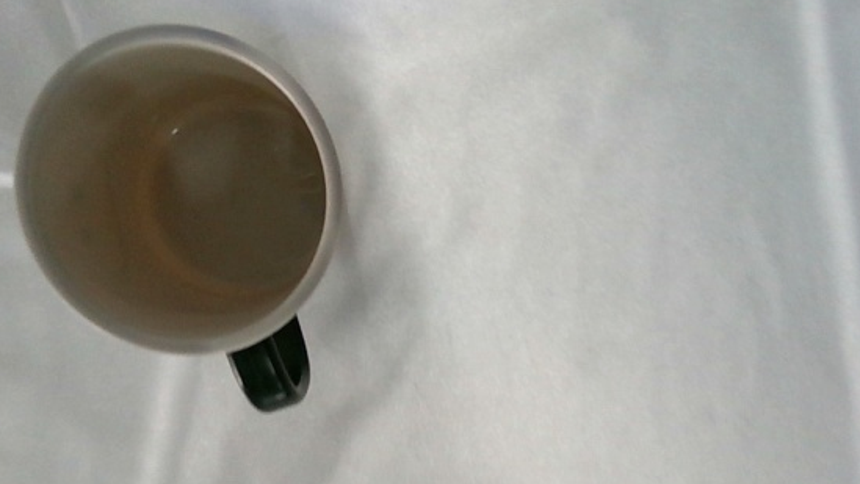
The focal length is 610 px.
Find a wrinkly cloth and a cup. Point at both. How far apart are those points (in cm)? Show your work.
Wrinkly cloth: at (605, 304), depth ≈ 27.1 cm
Cup: at (179, 182), depth ≈ 25.0 cm
Offset across the image ≈ 19.0 cm
Depth offset = 27.1 - 25.0 = 2.1 cm
Distance = √(offset across the image² + depth offset²) = √(19.0² + 2.1²) = 19.1 cm
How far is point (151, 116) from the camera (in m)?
0.226
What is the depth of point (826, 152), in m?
0.264
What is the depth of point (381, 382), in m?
0.272
